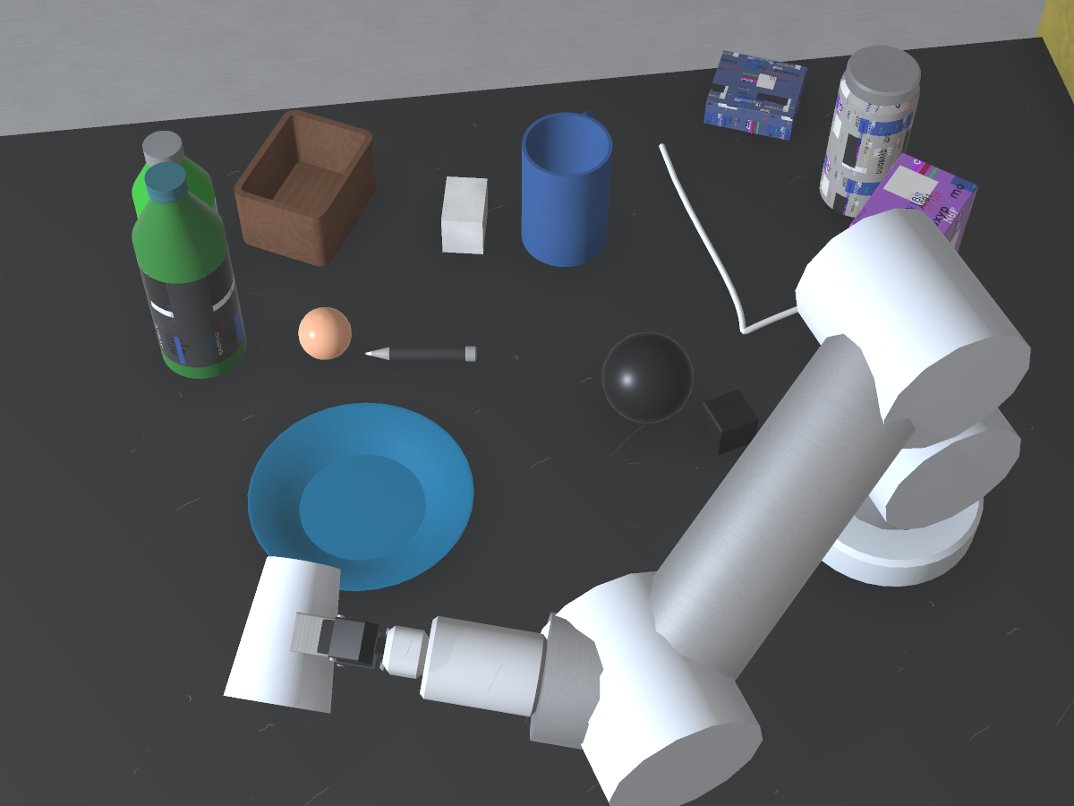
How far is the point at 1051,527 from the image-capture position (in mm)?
1323

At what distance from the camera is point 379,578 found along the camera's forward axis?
4.167ft

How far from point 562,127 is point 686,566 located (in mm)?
483

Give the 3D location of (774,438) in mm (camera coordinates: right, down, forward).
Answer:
(153, 23, 1111)

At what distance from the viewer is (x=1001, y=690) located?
1.240m

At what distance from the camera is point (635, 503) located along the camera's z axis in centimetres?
133.3

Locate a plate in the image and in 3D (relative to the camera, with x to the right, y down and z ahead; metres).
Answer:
(362,493), at (-0.134, 0.070, 1.331)

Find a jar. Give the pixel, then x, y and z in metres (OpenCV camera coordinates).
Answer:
(869,124), at (0.273, -0.228, 1.420)

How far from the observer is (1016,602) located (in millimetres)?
1284

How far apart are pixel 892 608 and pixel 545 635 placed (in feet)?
0.990

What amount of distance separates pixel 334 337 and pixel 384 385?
0.186ft

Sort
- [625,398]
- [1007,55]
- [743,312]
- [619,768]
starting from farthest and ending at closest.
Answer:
[1007,55]
[743,312]
[625,398]
[619,768]

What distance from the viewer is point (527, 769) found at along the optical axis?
3.937ft

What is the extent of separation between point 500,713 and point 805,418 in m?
0.312

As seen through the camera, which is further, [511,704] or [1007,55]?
[1007,55]

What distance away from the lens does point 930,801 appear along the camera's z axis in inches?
46.81

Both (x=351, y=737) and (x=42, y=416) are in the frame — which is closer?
(x=351, y=737)

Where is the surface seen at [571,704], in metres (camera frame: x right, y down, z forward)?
(0.022, 0.189, 1.083)

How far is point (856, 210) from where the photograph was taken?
150.0 centimetres
